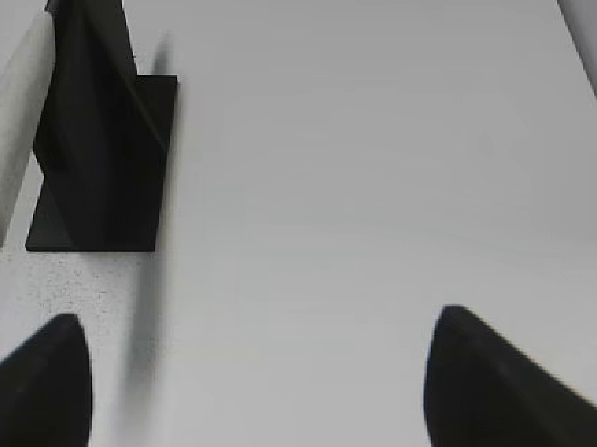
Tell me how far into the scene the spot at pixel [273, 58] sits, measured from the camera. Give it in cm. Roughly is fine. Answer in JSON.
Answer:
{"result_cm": 52}
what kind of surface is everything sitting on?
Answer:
it's a plain, light grey or white flat surface.
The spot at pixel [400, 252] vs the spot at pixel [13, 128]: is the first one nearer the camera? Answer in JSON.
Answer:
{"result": false}
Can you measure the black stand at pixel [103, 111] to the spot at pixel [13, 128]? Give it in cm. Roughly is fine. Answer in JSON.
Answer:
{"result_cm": 13}
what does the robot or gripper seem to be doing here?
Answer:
unclear, maybe approaching a black stand
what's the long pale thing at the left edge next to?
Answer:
it's next to the black stand-like object.
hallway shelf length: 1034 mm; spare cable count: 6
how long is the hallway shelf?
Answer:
the hallway shelf is 1034 mm long.
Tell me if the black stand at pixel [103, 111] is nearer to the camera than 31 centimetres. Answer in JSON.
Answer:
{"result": false}
